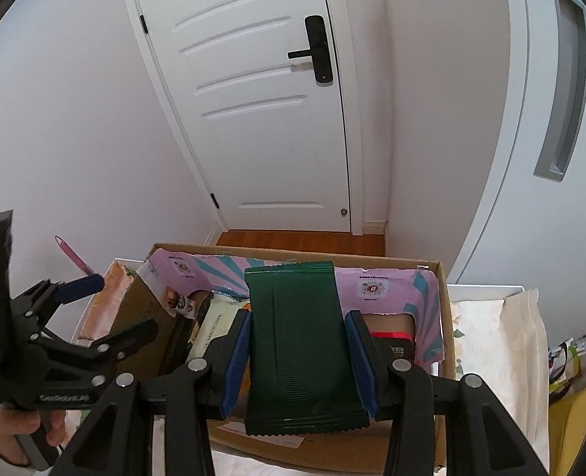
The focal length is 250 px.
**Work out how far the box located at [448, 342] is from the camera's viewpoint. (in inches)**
Depth: 5.5 in.

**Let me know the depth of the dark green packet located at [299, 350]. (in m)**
Roughly 0.100 m from the viewpoint.

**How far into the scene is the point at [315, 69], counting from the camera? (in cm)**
Approximately 75.1 cm.

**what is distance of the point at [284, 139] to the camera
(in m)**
Maybe 1.020 m.

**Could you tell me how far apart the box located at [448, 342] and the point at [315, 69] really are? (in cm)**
~91.5 cm

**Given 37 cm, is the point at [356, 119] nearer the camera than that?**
No.

